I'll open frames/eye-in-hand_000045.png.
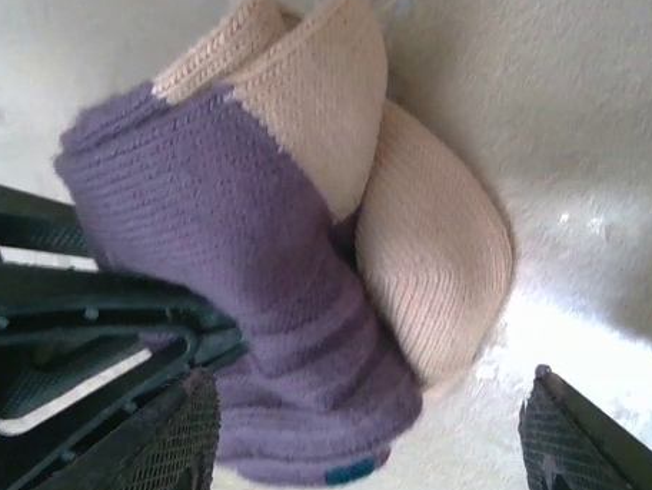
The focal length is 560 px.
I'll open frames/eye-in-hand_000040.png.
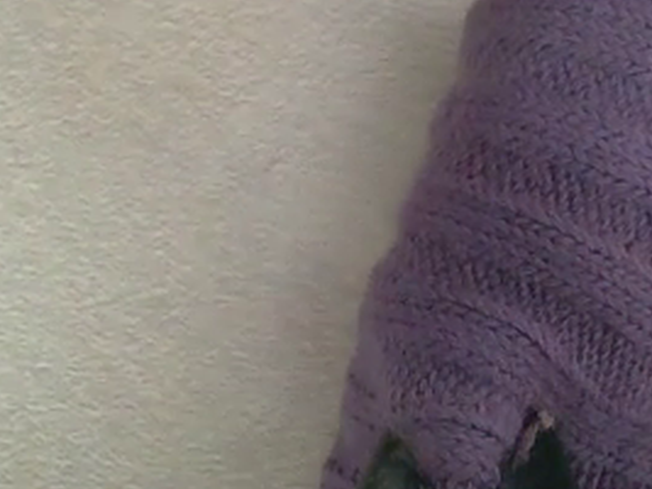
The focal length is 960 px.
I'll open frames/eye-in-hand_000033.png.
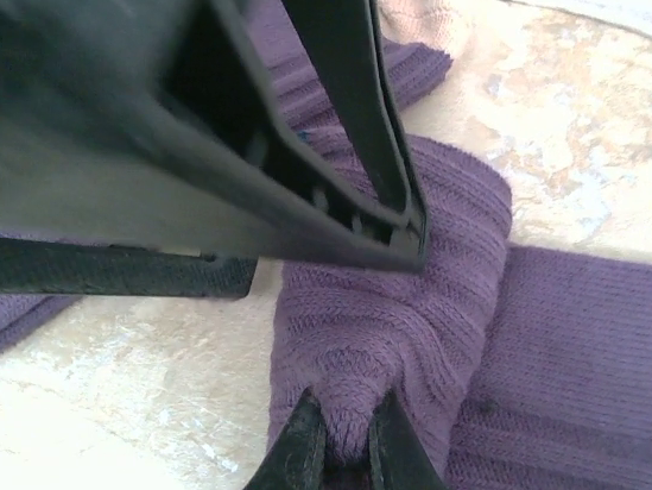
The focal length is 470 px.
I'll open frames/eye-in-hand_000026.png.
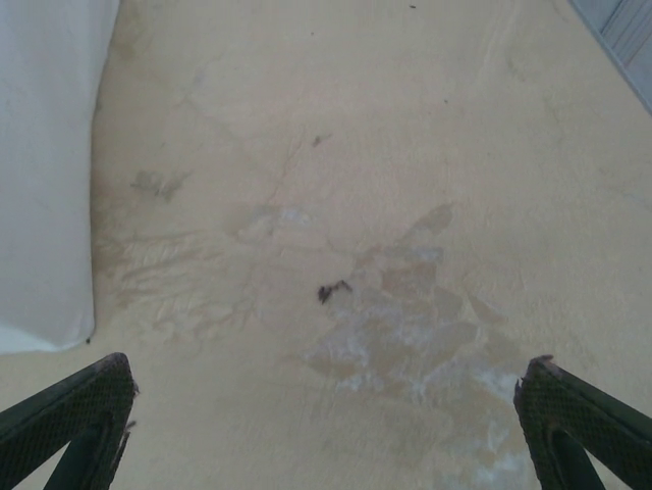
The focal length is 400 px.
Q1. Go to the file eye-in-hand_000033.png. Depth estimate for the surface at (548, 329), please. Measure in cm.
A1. 12.6 centimetres.

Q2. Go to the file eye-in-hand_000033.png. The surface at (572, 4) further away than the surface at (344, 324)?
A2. Yes.

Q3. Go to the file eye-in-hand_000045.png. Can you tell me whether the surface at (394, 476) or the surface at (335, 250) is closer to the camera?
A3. The surface at (335, 250).

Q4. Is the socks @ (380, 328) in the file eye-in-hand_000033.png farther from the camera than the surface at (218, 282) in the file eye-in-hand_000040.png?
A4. No.

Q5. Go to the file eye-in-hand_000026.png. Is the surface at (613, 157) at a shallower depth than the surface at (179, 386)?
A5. No.

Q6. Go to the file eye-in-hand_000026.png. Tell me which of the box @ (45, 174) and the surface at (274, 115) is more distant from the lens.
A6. The surface at (274, 115).

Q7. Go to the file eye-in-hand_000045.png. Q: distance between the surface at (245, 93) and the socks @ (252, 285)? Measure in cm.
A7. 3.6 centimetres.

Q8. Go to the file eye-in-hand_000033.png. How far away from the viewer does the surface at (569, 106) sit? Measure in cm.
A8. 16.3 centimetres.

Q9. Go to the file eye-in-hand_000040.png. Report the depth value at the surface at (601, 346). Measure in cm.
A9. 8.7 centimetres.

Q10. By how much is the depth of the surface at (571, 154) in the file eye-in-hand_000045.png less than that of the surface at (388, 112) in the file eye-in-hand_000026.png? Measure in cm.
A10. 16.3 centimetres.

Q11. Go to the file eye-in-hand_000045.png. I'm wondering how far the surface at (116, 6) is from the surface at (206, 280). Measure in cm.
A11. 12.9 centimetres.

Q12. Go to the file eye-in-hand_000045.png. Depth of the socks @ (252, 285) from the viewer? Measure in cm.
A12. 10.6 centimetres.

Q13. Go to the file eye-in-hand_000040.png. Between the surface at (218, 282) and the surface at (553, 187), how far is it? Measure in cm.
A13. 4.5 centimetres.

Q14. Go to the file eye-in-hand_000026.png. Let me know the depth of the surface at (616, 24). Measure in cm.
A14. 31.7 centimetres.

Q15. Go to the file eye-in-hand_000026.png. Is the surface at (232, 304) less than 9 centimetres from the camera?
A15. No.

